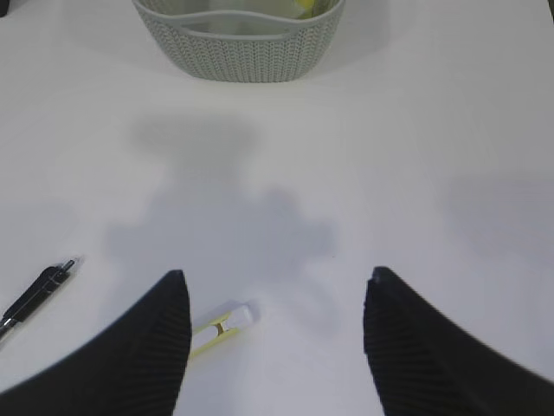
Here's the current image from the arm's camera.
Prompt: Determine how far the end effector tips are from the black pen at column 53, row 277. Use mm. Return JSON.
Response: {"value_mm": 240}

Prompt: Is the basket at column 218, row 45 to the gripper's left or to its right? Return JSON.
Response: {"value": "left"}

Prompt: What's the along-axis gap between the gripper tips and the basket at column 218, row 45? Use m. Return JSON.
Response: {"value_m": 0.208}

